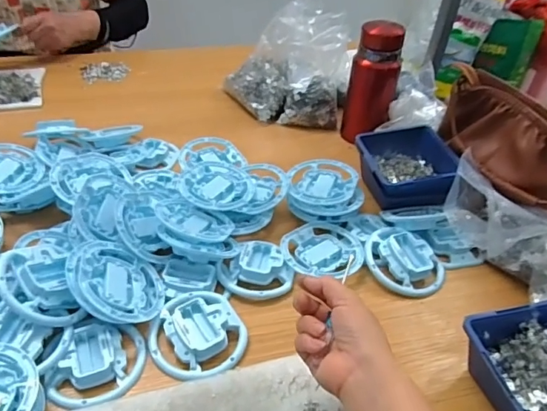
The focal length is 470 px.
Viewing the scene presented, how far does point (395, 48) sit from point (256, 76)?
27.4 centimetres

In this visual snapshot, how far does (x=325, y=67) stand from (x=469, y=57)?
116.0 centimetres

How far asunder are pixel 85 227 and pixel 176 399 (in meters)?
0.23

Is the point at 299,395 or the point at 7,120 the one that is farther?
the point at 7,120

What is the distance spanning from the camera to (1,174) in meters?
0.66

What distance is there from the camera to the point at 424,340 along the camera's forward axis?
0.54 metres

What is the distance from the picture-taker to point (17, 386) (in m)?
0.41

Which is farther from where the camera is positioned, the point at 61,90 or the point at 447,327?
the point at 61,90

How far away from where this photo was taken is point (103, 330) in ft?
1.61

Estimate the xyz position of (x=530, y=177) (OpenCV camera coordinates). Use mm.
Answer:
(339, -37, 638)

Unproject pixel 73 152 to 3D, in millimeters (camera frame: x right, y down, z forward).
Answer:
(-323, -85, 748)

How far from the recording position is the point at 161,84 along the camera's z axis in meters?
1.03

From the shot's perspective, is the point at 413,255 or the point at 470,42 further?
the point at 470,42

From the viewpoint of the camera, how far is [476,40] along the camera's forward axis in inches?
70.54

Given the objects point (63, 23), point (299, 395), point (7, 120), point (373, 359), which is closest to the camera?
point (373, 359)

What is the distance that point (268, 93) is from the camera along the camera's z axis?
89.5 centimetres

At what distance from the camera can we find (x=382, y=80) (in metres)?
0.80

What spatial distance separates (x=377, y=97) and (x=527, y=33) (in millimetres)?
1384

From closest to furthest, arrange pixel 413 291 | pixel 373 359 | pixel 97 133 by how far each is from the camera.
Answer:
pixel 373 359
pixel 413 291
pixel 97 133

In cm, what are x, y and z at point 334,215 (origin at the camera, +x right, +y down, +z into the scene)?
(8.2, 1.4, 64.3)

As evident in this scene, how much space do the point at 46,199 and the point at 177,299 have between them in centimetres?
26.3

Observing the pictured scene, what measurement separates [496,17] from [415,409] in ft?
6.15

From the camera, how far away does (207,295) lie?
53.2 centimetres
